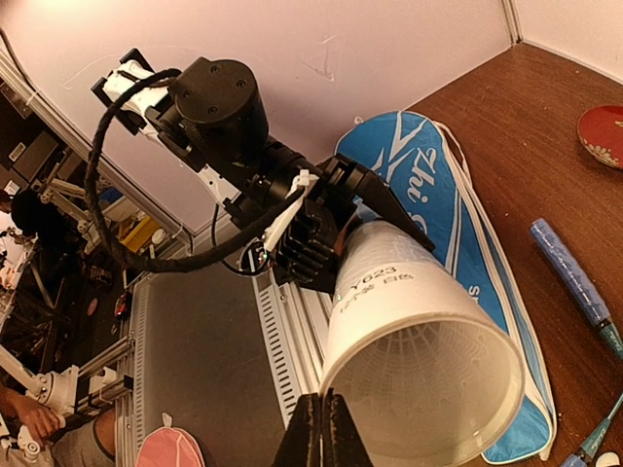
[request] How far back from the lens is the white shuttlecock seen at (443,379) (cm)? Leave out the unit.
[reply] 11.8
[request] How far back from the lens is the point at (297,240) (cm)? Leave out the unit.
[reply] 16.8
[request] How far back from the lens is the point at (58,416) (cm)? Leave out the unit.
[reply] 61.9
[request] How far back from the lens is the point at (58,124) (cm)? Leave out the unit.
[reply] 52.2
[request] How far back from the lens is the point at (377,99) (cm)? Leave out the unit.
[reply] 72.1
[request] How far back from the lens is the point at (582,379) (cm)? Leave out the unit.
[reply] 25.2
